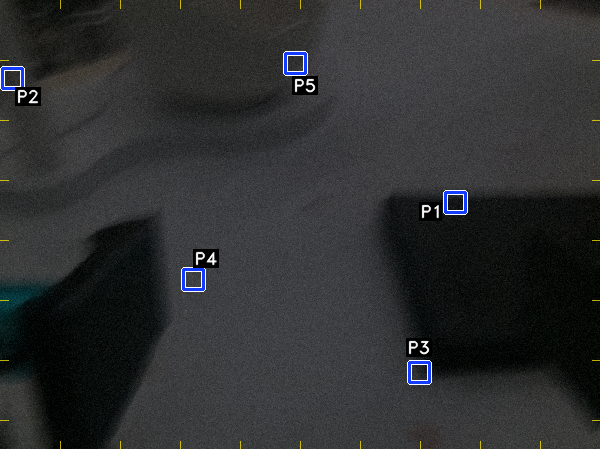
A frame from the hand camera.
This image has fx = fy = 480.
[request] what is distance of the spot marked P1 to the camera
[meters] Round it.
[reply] Roughly 0.24 m.
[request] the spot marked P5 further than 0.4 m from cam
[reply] Nope.
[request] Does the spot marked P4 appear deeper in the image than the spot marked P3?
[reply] Yep.
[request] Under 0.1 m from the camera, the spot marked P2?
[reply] Nope.
